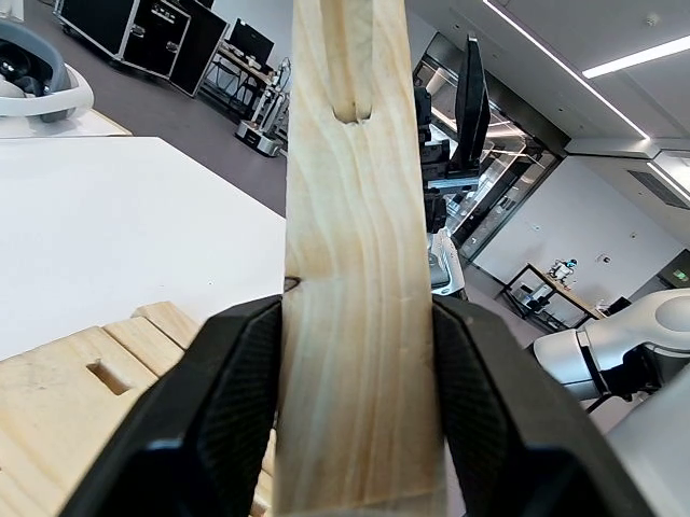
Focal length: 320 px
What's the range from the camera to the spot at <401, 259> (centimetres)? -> about 8.7 cm
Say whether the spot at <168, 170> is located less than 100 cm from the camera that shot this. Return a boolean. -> true
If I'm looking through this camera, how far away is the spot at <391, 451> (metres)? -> about 0.076 m
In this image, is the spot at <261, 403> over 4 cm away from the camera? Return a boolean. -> true
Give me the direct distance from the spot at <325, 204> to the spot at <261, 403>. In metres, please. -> about 0.054 m
